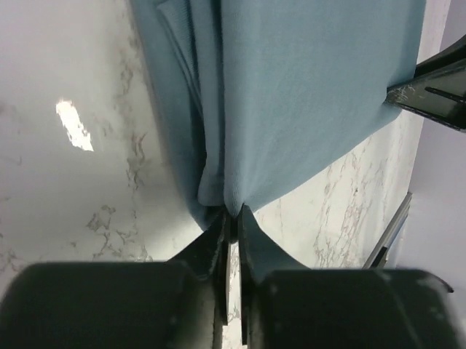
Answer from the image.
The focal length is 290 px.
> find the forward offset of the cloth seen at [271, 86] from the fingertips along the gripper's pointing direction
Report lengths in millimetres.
59 mm.
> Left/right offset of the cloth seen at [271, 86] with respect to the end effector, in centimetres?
2.1 cm right.
